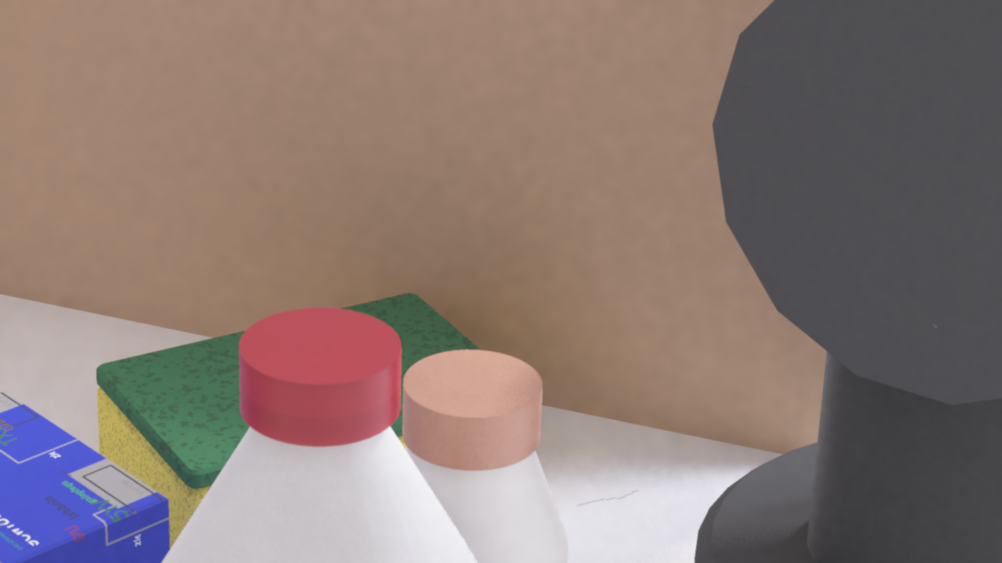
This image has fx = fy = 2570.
1. From where this photo was taken, how far away is the spot at (x=99, y=419)?
A. 146.2 centimeters
B. 75.3 centimeters
B
2. From where this photo was taken, how far away is the spot at (x=851, y=187)?
A. 58.1 centimeters
B. 35.8 centimeters
C. 94.3 centimeters
D. 22.1 centimeters
A
3. From where this photo was taken, how far away is the spot at (x=978, y=70)?
A. 90.9 centimeters
B. 55.3 centimeters
B
4. From where this photo was taken, how far away is the spot at (x=956, y=32)?
A. 25.7 centimeters
B. 55.2 centimeters
C. 118.6 centimeters
B
5. From where this photo was taken, how far away is the spot at (x=666, y=359)?
A. 329.5 centimeters
B. 160.9 centimeters
C. 78.6 centimeters
C
6. From where this photo was taken, how far away is the spot at (x=751, y=151)?
A. 59.2 centimeters
B. 29.8 centimeters
A
